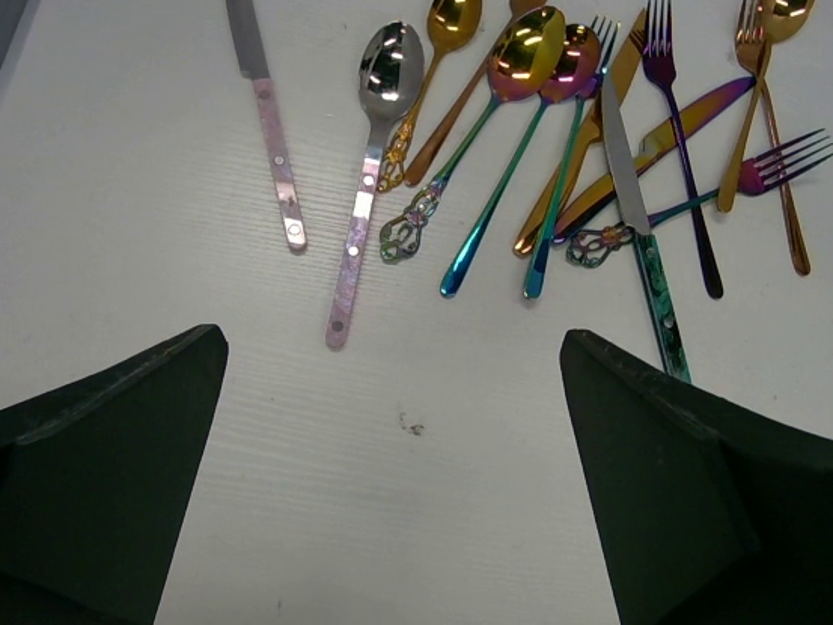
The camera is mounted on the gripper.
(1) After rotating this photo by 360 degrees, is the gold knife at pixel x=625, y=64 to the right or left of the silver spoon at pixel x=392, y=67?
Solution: right
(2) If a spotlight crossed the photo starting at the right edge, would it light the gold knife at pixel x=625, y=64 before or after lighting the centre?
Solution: before
